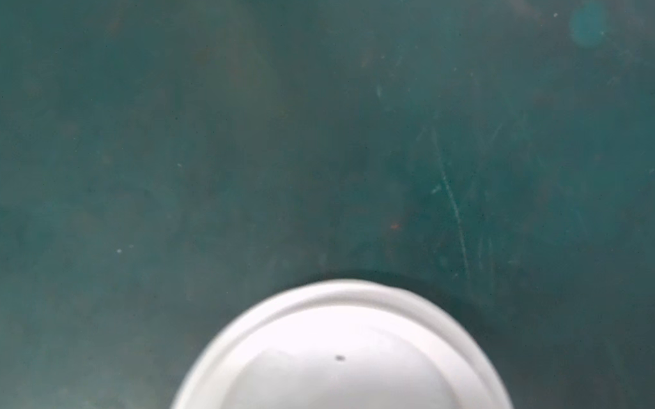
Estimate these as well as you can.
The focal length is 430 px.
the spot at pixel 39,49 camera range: 5.4 inches
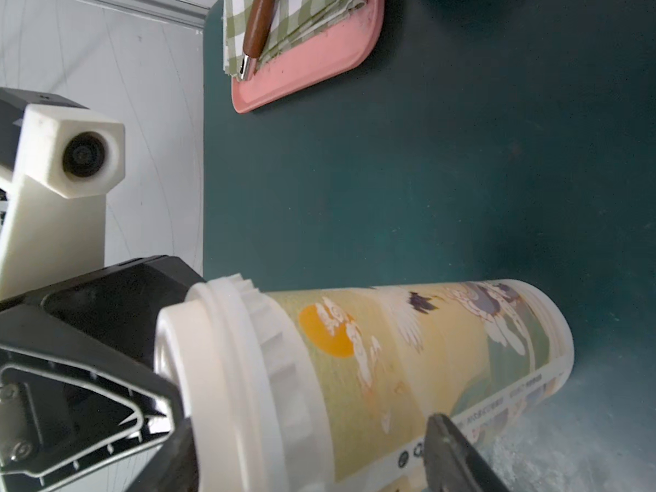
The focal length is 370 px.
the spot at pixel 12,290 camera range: 5.8 inches
